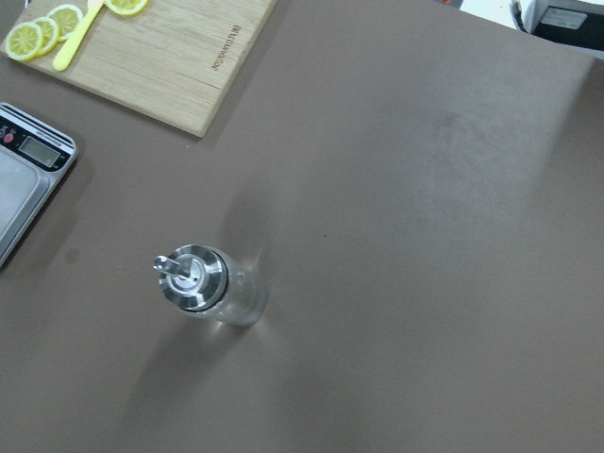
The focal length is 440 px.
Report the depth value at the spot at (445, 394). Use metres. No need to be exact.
0.45 m
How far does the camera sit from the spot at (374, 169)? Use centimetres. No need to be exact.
52 cm
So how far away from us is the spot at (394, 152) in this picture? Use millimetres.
524 mm
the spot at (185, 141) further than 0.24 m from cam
yep
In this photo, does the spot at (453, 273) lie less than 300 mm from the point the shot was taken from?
nope
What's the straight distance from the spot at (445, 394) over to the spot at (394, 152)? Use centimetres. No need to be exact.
27 cm
